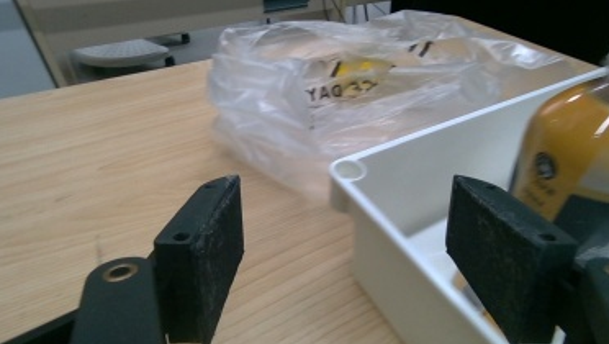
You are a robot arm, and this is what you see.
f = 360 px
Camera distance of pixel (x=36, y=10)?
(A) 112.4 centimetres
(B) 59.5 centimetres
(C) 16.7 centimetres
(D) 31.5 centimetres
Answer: A
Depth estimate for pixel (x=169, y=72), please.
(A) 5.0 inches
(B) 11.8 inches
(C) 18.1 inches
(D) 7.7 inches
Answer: C
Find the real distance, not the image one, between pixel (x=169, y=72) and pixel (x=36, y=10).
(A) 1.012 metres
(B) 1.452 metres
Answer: A
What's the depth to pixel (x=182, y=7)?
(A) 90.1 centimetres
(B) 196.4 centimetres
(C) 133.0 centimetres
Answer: C
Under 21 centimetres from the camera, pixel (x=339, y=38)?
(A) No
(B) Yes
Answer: A
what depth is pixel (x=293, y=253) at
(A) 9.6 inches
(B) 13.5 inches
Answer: A
